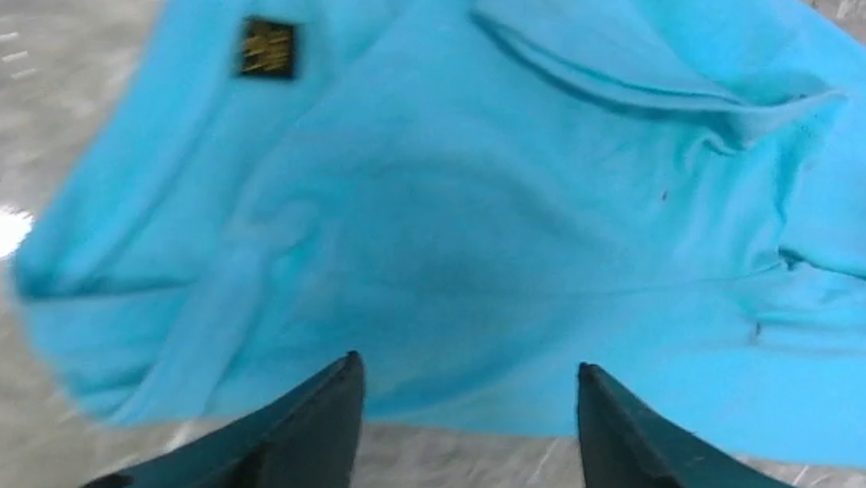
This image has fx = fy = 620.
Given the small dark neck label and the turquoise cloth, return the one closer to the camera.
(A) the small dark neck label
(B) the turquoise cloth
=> (A) the small dark neck label
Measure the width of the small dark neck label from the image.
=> 1.5 cm.
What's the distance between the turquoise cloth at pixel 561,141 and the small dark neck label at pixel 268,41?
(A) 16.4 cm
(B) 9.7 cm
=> (B) 9.7 cm
